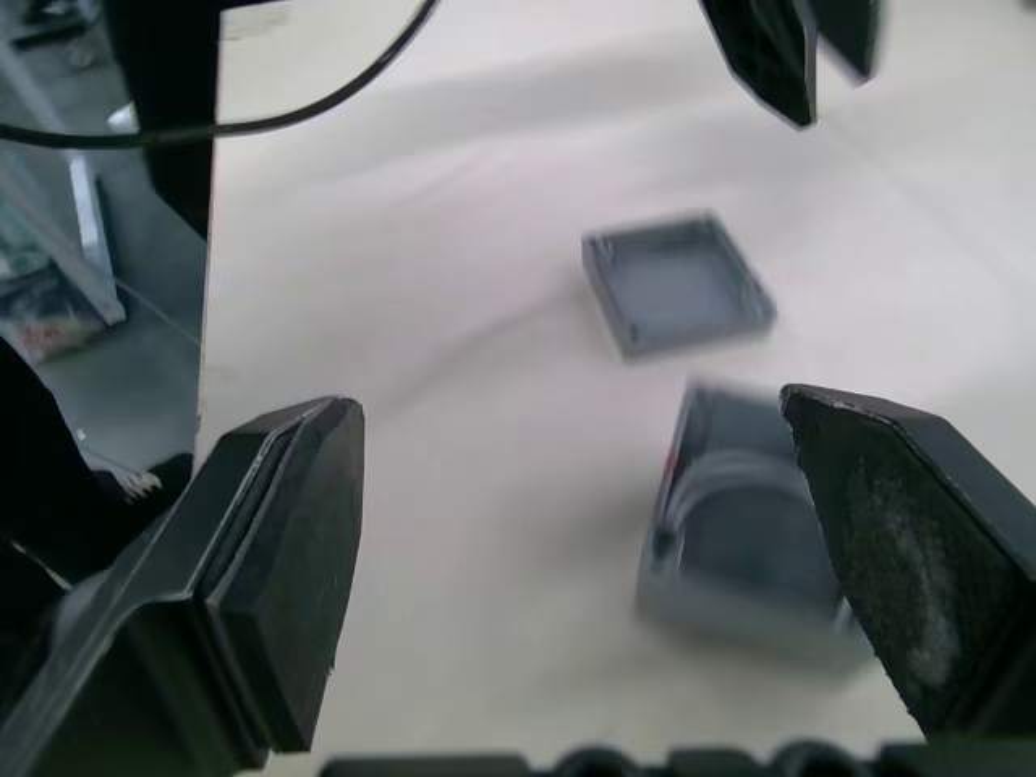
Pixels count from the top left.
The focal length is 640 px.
Edge to edge, the grey box at (674,284) spans 0.072 m.
Seen from the camera, the grey box at (674,284) lies at a depth of 0.300 m.
